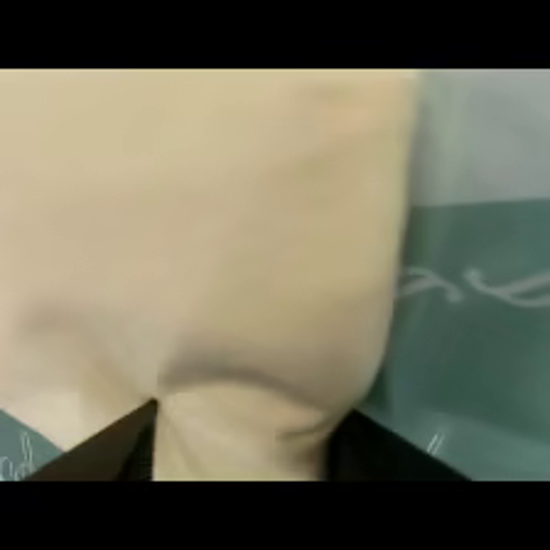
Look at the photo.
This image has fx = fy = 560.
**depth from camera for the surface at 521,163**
roughly 10.9 centimeters

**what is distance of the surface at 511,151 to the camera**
roughly 10.9 centimeters

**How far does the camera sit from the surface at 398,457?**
roughly 13.8 centimeters

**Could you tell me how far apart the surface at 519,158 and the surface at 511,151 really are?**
roughly 0.2 centimeters

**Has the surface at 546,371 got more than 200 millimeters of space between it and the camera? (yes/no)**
no

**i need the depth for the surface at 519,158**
roughly 10.9 centimeters

